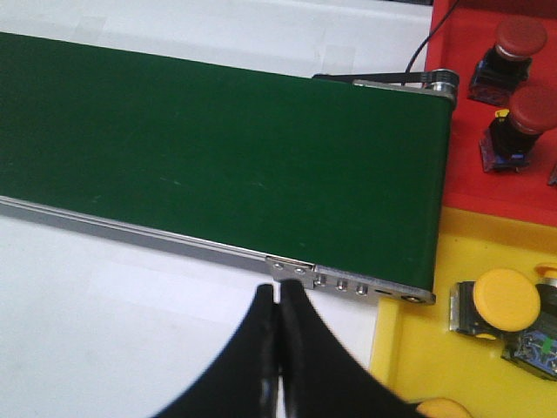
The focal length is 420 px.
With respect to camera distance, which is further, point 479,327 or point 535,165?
point 535,165

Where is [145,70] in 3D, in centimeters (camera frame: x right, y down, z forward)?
(-11.4, -10.8, 36.0)

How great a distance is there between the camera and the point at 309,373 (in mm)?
72

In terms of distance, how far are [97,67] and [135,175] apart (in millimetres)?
113

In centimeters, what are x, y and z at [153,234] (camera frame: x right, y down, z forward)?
(-9.3, 2.5, 30.9)

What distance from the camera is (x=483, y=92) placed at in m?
0.383

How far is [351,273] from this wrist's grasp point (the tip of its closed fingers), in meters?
0.171

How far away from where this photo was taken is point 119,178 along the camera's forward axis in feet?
1.066

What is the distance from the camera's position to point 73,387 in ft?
1.108

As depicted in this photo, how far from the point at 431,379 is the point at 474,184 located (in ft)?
0.540

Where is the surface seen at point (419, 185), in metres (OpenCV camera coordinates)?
(0.097, -0.010, 0.300)

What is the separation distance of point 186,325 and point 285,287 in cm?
26.5

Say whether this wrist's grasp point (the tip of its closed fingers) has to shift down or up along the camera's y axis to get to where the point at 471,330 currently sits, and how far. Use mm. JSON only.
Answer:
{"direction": "down", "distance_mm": 56}

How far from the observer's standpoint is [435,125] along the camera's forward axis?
31.6 centimetres

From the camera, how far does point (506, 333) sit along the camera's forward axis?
290mm

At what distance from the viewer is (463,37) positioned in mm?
426

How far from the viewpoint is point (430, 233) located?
11.31 inches

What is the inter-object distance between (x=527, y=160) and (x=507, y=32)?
0.330 ft

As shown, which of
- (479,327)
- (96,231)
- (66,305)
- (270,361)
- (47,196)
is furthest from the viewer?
(96,231)

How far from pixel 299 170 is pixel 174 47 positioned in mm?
248

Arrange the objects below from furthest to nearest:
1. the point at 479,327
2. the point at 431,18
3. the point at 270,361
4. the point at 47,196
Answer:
the point at 431,18 > the point at 47,196 > the point at 479,327 > the point at 270,361

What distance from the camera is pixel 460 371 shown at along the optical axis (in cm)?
31.4

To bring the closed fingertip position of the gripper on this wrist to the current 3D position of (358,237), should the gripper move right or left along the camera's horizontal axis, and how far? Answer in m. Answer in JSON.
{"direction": "right", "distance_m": 0.051}

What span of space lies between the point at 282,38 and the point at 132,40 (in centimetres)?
16.8

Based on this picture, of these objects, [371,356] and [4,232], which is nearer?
[371,356]

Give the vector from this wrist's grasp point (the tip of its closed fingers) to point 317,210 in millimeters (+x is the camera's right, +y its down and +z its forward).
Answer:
(24, -24, 183)

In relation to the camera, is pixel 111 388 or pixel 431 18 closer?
pixel 111 388
